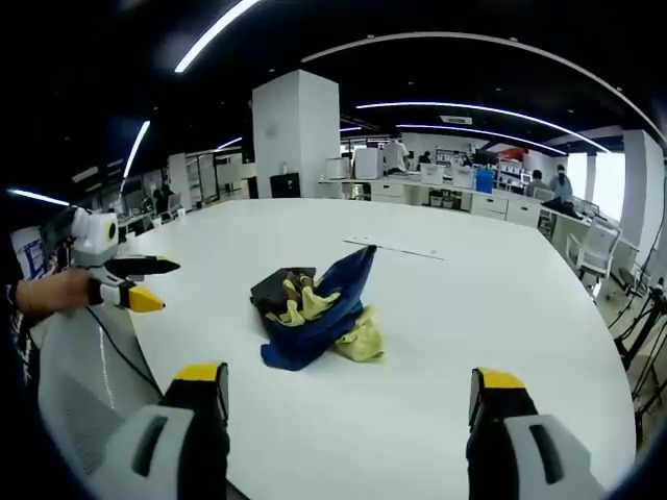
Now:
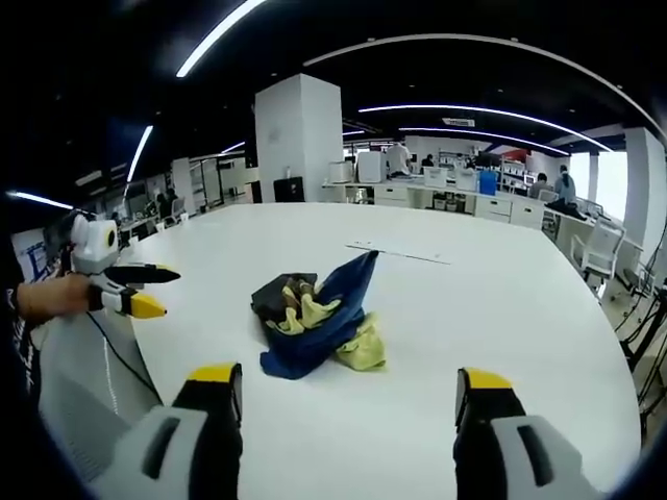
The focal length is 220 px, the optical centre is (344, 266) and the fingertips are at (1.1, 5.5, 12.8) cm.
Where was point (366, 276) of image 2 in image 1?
[365, 270]
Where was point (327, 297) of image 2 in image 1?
[327, 290]
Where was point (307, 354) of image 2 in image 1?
[307, 346]
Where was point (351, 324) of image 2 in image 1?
[350, 316]
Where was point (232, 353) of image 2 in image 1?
[231, 347]
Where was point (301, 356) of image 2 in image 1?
[301, 348]
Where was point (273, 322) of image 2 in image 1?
[274, 314]
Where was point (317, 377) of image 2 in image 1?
[317, 368]
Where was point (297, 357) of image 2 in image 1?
[297, 349]
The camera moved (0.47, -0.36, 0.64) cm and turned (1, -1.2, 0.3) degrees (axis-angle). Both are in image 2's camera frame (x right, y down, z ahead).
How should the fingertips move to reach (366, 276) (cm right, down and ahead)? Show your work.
In image 1: (365, 270)
Lens distortion: small
Without the rotation = (365, 270) rotated by (-1, 1.2, -0.3) degrees = (370, 274)
Parallax in x = 370 - 366 = 4 px, too small to triangulate
Depth by eye ≈ 27.3 cm
Right of the camera = (x - centre x) * depth / focal length = (366 - 344) * 27.3 / 220 = 2.7 cm
Down from the camera = (y - centre y) * depth / focal length = (276 - 266) * 27.3 / 220 = 1.2 cm
From the fingertips = (right, down, depth) - fingertips = (2.7, 1.2, 27.3) - (1.1, 5.5, 12.8) = (1.6, -4.3, 14.5) cm
Would closing now pinch that exact spot? no
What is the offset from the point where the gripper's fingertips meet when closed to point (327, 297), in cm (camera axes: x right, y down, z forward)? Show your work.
In image 1: (327, 290)
Lens distortion: small
Without the rotation = (327, 290) rotated by (-1, 1.2, -0.3) degrees = (332, 294)
Parallax in x = 332 - 327 = 5 px, too small to triangulate
Depth by eye ≈ 27.8 cm
Right of the camera = (x - centre x) * depth / focal length = (327 - 344) * 27.8 / 220 = -2.1 cm
Down from the camera = (y - centre y) * depth / focal length = (297 - 266) * 27.8 / 220 = 3.9 cm
From the fingertips = (right, down, depth) - fingertips = (-2.1, 3.9, 27.8) - (1.1, 5.5, 12.8) = (-3.2, -1.6, 15.0) cm
Would closing now pinch that exact spot? no
